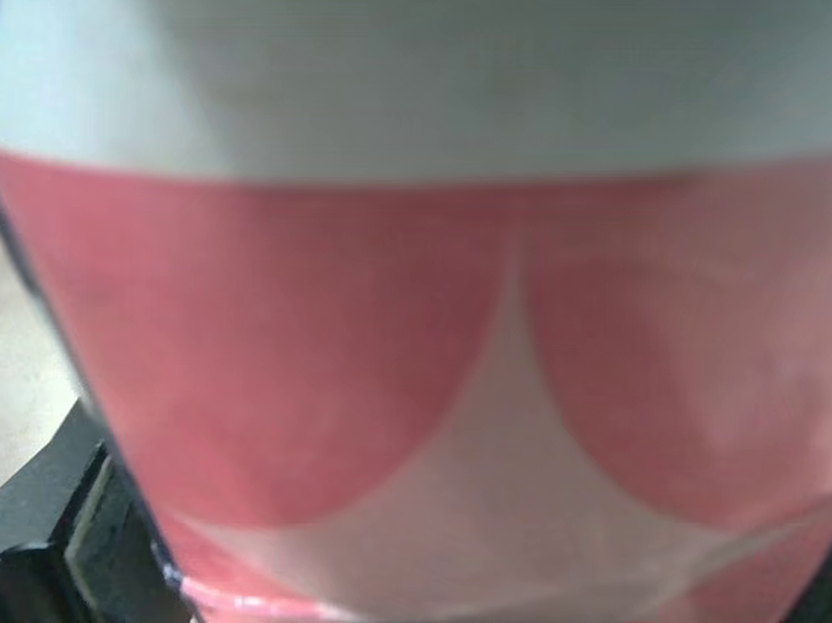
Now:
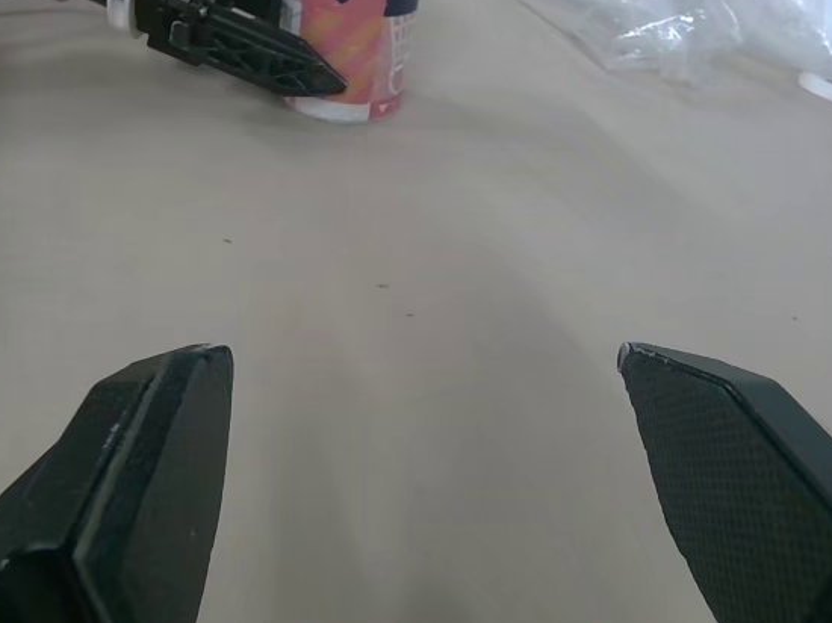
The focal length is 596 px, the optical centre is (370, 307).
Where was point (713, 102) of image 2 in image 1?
out of view
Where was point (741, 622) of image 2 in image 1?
on the gripper
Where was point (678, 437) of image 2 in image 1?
on the gripper
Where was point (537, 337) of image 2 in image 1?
out of view
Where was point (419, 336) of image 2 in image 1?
out of view
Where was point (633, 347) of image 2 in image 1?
out of view
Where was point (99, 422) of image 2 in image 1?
on the gripper
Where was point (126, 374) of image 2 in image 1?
on the gripper
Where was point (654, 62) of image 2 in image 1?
out of view
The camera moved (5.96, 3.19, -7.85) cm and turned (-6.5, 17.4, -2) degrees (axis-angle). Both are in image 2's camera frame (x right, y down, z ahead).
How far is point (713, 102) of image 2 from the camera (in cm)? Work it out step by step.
Match in image 1: out of view, so can't triangulate
Estimated depth ≈ 41.2 cm
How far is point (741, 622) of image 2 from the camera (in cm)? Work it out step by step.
Match in image 1: it moves with the camera, so can't triangulate
Estimated depth ≈ 7.0 cm
